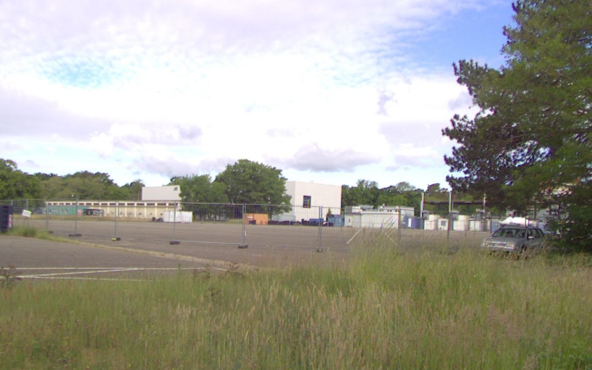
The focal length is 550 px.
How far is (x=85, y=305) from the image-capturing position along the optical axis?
521 centimetres

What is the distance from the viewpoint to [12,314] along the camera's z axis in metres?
5.12

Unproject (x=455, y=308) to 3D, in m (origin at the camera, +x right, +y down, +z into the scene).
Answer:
(1.67, 1.27, 5.99)

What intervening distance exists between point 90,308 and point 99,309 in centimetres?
13

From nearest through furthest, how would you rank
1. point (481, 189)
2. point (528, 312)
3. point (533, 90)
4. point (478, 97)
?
point (528, 312) → point (533, 90) → point (478, 97) → point (481, 189)

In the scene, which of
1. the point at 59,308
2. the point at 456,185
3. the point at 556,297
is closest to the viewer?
the point at 59,308

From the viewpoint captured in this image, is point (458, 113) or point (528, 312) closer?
point (528, 312)

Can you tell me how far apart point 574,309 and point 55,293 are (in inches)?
237

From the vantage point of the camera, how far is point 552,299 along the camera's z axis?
6.77 meters

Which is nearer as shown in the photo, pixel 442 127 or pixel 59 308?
pixel 59 308

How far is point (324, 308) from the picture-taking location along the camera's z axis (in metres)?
6.30

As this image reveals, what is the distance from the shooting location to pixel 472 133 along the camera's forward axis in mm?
31023

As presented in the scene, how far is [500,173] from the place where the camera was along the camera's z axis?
98.1 ft

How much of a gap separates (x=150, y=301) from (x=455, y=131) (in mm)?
26586

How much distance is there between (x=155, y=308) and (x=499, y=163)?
26499mm

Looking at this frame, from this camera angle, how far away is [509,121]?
29.7m

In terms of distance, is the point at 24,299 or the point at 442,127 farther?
the point at 442,127

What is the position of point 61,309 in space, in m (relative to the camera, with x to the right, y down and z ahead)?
(-2.40, 1.22, 5.29)

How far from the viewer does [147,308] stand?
19.1 ft

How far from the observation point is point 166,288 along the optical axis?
6.87 metres

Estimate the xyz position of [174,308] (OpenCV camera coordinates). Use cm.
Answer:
(-142, 139, 616)

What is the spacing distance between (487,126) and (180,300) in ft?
72.8

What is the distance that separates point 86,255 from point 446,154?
22.9 metres
